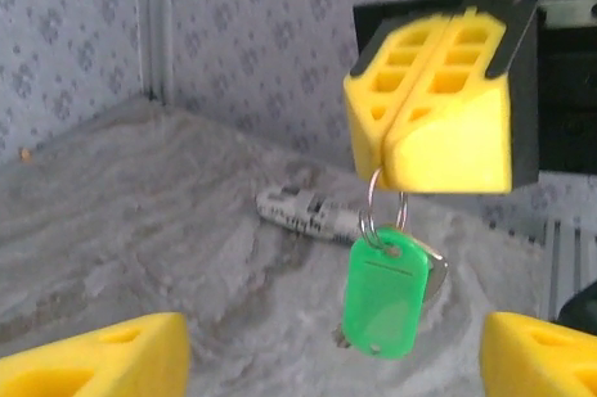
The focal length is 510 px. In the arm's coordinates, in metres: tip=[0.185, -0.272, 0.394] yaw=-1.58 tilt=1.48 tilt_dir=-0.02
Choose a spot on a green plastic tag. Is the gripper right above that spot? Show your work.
Green plastic tag: at (382, 292)
Going straight down, the gripper lands: below the picture
Offset right in the picture: about 0.016 m
Offset up in the picture: about 0.034 m
Picture right, in the arm's axes = (cos(yaw), sin(yaw)) = (cos(-1.58), sin(-1.58)) = (-0.009, -1.000)
Picture up, in the arm's axes = (-sin(yaw), cos(yaw)) = (1.000, -0.009)
Move = offset right * picture right + offset up * picture up = 0.016 * (-0.009, -1.000) + 0.034 * (1.000, -0.009) = (0.034, -0.016) m
Goal = tip + move = (0.185, -0.272) + (0.034, -0.016) = (0.219, -0.288) m
Length of the move = sqrt(0.034^2 + (-0.016)^2) = 0.038 m
Lined up (within 0.02 m)? 0.038 >= 0.02, so no
